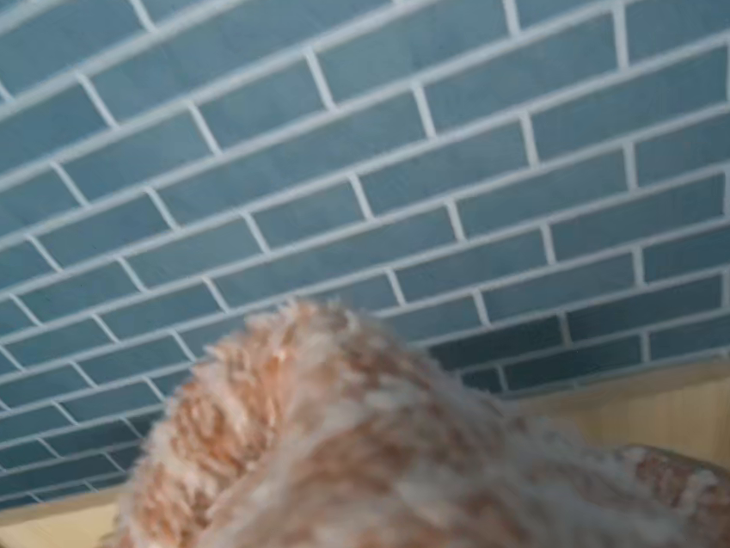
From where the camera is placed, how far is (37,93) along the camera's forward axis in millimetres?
443

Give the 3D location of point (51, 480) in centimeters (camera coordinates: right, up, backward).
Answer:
(-39.4, -24.2, -68.9)

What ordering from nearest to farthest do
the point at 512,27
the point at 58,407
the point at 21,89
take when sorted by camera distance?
the point at 512,27, the point at 21,89, the point at 58,407

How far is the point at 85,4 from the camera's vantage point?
41.3cm

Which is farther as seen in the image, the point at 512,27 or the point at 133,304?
the point at 133,304

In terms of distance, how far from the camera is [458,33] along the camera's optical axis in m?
0.39

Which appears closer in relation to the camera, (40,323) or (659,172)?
(659,172)

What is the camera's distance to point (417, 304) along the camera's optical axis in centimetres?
50.8

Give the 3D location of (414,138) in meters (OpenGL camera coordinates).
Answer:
(0.035, 0.087, -0.432)

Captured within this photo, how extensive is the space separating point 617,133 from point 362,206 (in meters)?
0.19

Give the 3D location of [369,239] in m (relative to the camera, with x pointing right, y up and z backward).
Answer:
(0.003, 0.023, -0.480)

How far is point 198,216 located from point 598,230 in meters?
0.32

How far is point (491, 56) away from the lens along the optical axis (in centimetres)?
39.7

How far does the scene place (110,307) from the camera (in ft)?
1.78

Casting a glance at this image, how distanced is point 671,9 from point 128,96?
36.2 centimetres

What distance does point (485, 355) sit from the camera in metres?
0.53

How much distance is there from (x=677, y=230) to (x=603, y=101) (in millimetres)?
118

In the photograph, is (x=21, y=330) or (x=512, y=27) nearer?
(x=512, y=27)

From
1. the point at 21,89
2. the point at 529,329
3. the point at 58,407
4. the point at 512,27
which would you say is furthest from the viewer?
the point at 58,407

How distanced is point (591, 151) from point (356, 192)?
0.557 feet

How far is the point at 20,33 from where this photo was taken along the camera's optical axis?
0.42 metres

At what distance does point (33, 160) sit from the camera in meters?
0.47

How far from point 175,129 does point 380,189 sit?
0.16 metres
